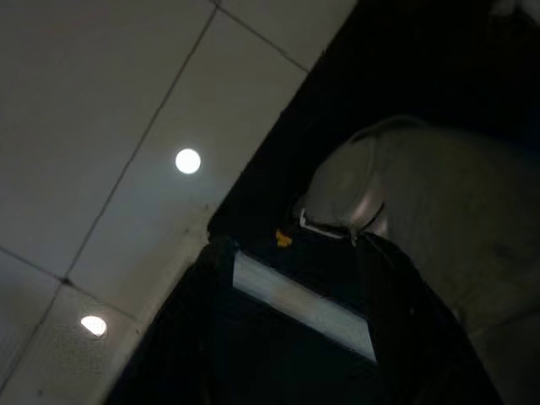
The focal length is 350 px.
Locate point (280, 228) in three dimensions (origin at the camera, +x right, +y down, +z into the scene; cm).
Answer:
(1.3, 4.5, 58.7)

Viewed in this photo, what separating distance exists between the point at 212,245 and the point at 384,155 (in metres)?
0.20

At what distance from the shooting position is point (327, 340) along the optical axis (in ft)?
2.06

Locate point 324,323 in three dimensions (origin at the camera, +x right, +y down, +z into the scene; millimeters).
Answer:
(93, 221, 623)

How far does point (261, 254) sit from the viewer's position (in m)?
0.60

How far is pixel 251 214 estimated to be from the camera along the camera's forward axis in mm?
597

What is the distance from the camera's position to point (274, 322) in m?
0.61

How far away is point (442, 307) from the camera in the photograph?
74mm

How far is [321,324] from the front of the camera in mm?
623

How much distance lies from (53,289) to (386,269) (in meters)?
0.75

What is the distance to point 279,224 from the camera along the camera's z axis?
1.946ft

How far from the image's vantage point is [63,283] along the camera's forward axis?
2.168 feet

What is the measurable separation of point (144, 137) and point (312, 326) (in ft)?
1.52

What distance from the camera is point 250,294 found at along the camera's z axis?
1.995ft

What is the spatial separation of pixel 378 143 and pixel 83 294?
635 mm

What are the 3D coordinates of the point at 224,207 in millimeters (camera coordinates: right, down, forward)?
(-84, 11, 603)

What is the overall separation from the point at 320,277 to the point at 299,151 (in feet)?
0.74
